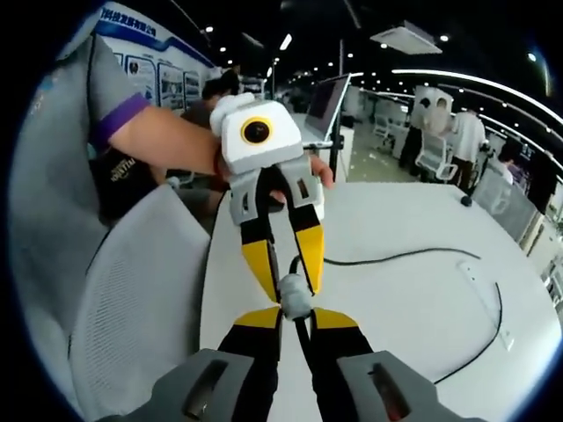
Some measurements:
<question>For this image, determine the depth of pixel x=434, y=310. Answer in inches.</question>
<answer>Pixel x=434, y=310 sits about 9 inches away.</answer>
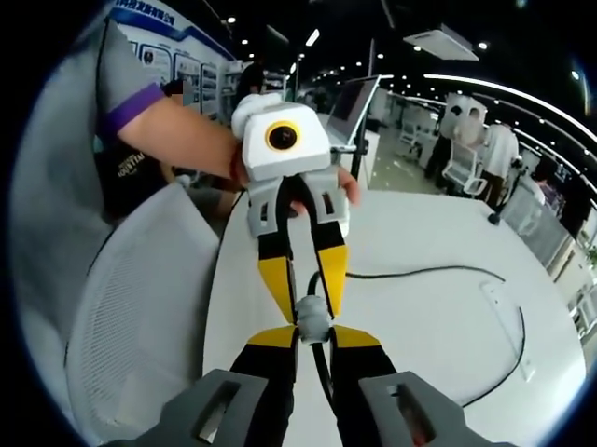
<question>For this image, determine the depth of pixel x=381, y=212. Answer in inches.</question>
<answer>Pixel x=381, y=212 sits about 21 inches away.</answer>
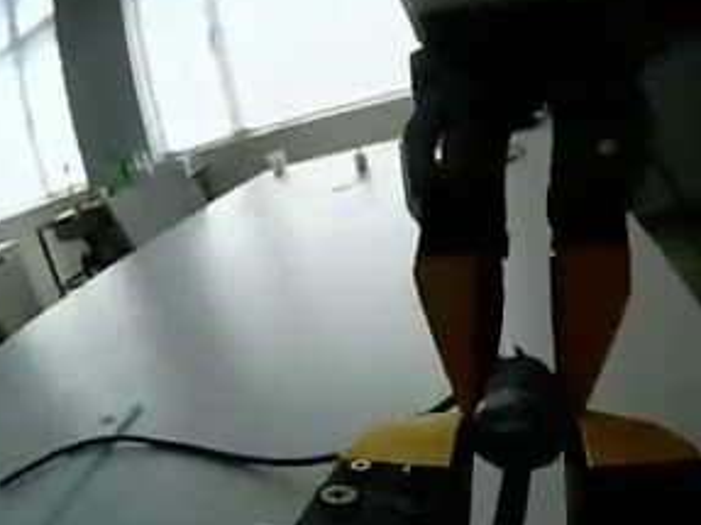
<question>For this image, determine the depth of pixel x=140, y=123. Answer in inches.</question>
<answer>Pixel x=140, y=123 sits about 114 inches away.</answer>
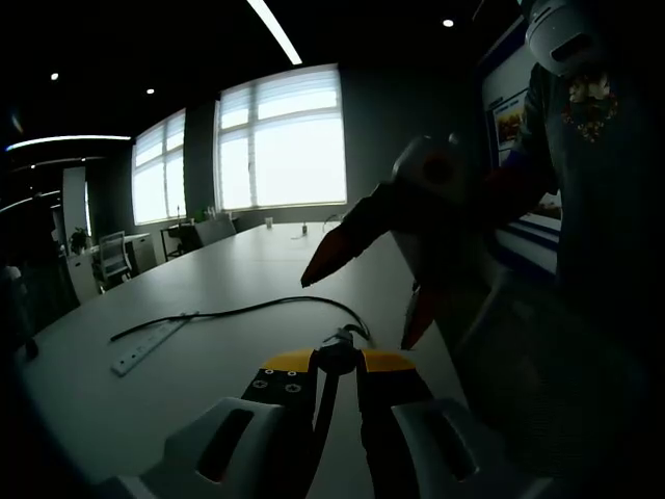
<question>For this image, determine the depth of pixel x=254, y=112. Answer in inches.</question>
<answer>Pixel x=254, y=112 sits about 92 inches away.</answer>
